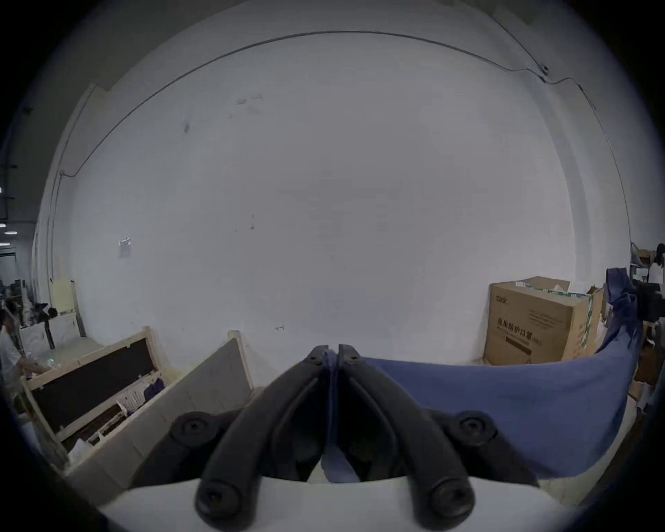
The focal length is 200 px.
Q1. What is the depth value of the surface at (x=198, y=180), in millimeters?
A1. ~964 millimeters.

Q2. Give me the depth of the surface at (x=348, y=283). [millimeters]
A2. ~984 millimeters.

Q3. Could you estimate how far the surface at (x=191, y=306) is from the camera, in millimeters?
A3. ~1013 millimeters.

Q4. What depth does the camera see the surface at (x=267, y=221) at, in millimeters?
A4. ~973 millimeters.

Q5. How far is the surface at (x=310, y=349) from where the picture was taken, in millimeters?
A5. ~1010 millimeters.

Q6. Distance from the surface at (x=310, y=349) to the surface at (x=348, y=283), in millimeters?
A6. ~422 millimeters.

